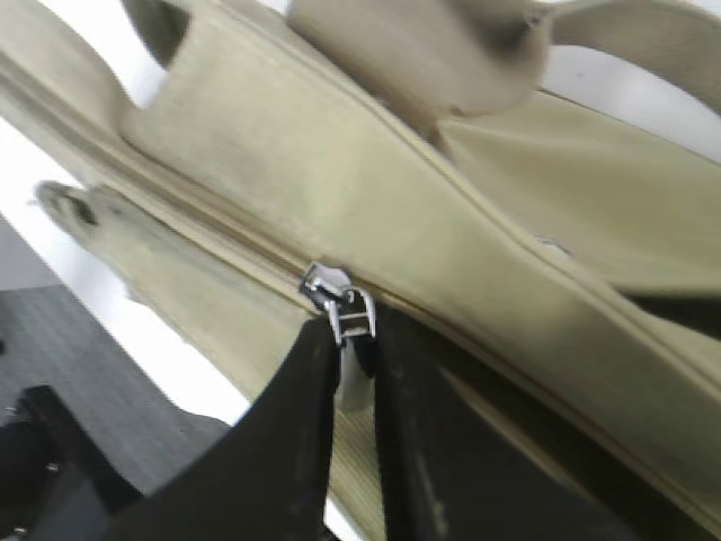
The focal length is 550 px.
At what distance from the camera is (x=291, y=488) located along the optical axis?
0.209 feet

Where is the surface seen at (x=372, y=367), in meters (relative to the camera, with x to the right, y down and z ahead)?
(0.002, 0.024, 0.115)

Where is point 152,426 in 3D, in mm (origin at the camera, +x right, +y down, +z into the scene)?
(-615, 516, 1627)

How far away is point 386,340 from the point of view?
0.105 m

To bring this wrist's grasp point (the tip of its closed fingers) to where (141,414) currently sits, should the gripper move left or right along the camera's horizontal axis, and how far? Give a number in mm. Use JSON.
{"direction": "left", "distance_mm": 655}

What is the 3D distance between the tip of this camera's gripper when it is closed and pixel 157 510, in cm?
6.5

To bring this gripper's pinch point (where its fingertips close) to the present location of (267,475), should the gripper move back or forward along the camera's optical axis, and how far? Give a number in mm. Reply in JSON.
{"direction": "back", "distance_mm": 54}

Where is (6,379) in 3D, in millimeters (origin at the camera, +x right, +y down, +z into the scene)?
(-1269, 460, 1982)

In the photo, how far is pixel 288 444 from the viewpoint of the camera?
0.074m

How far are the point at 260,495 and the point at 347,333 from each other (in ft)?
0.171

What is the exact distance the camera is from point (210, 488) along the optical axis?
0.064 m

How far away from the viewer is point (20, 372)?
1.939 meters

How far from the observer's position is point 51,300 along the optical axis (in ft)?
6.033

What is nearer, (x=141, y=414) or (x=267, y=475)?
(x=267, y=475)

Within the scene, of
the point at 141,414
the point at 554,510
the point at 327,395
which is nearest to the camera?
the point at 554,510

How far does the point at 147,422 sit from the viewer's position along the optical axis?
5.379ft

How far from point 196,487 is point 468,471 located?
3.2 centimetres

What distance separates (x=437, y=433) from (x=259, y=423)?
0.083 ft

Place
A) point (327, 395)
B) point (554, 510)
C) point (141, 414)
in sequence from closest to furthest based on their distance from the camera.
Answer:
point (554, 510)
point (327, 395)
point (141, 414)

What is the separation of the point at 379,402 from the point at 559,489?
4.9 cm

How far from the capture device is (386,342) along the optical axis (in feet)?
0.343

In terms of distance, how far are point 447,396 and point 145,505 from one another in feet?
0.149

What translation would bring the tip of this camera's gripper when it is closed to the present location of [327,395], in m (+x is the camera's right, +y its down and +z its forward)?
(-0.005, -0.001, -0.028)

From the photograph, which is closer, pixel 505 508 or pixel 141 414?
pixel 505 508

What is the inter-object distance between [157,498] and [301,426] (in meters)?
0.022

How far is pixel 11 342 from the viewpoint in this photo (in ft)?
6.425
